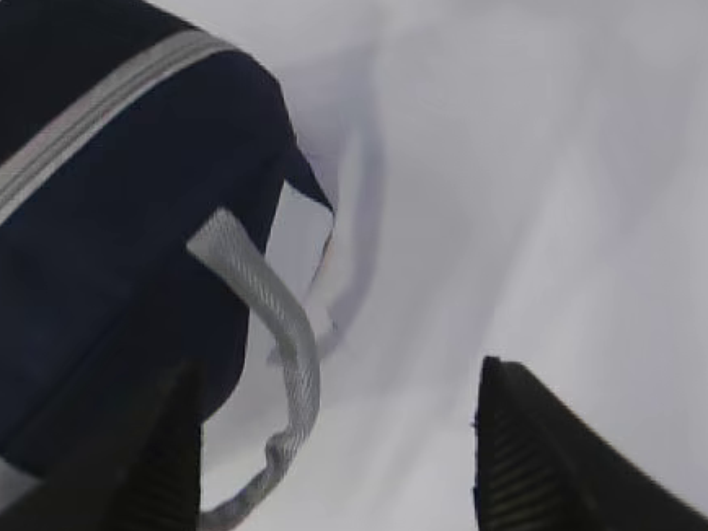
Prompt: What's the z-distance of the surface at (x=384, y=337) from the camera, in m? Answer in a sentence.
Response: The distance between the lens and the surface at (x=384, y=337) is 0.467 m.

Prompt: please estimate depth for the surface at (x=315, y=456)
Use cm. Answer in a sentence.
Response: The surface at (x=315, y=456) sits 45.1 cm from the camera.

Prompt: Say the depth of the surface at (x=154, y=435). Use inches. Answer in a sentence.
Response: The surface at (x=154, y=435) appears at a camera distance of 3.8 in.

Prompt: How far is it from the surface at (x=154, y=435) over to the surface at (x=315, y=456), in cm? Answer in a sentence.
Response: As the crow flies, the surface at (x=154, y=435) to the surface at (x=315, y=456) is 36.7 cm.

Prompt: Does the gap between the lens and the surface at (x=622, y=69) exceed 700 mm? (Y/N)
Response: N

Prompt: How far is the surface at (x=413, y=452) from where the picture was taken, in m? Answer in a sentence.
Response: The surface at (x=413, y=452) sits 0.447 m from the camera.

